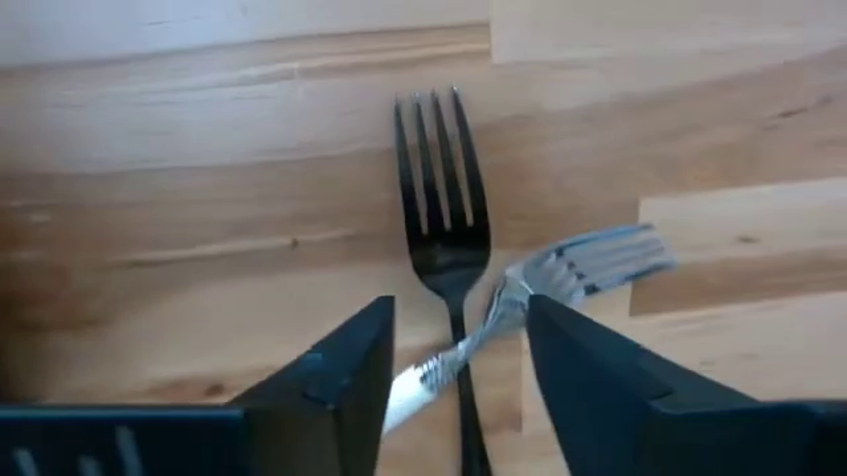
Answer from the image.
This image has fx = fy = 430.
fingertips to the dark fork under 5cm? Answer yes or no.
yes
